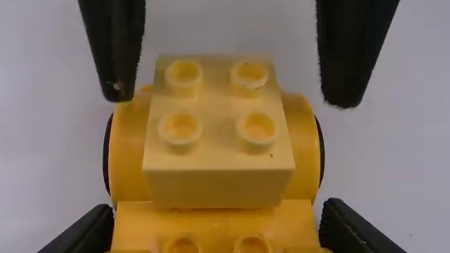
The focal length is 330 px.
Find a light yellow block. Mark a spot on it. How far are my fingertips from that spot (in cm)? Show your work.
Where the fingertips would meet: at (216, 221), depth ≈ 9.5 cm
Light yellow block: at (218, 152), depth ≈ 7.6 cm
Forward = object depth - fingertip depth = 7.6 - 9.5 = -1.9 cm
Right of the fingertips ≈ 0.0 cm
Down from the fingertips ≈ -2.3 cm
Straight-line distance = sqrt(forward^2 + right^2 + down^2) = sqrt((-1.9)^2 + 0.0^2 + (-2.3)^2) = 3.0 cm
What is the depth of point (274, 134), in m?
0.075
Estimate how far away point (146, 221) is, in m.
0.083
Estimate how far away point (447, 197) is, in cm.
11.4
